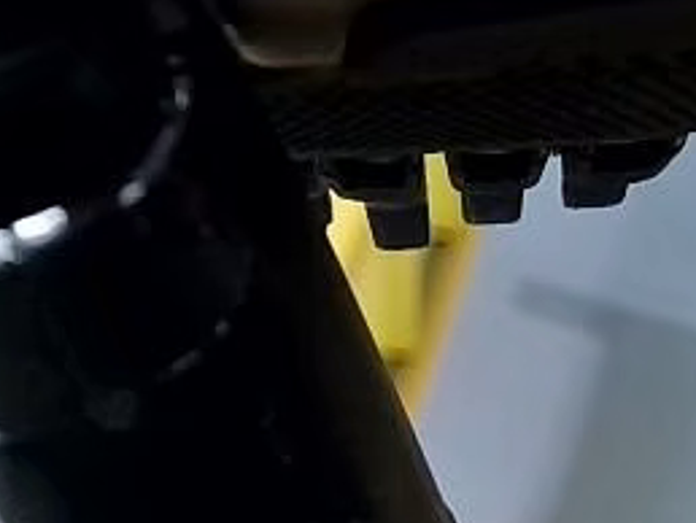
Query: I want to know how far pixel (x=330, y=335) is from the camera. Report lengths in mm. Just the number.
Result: 68
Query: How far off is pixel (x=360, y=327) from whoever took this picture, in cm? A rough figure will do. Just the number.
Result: 7
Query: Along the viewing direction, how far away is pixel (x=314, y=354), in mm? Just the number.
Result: 66
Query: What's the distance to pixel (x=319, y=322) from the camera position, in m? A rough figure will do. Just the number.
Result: 0.07
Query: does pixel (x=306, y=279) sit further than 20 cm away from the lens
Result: No
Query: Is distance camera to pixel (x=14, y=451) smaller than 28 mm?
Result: No
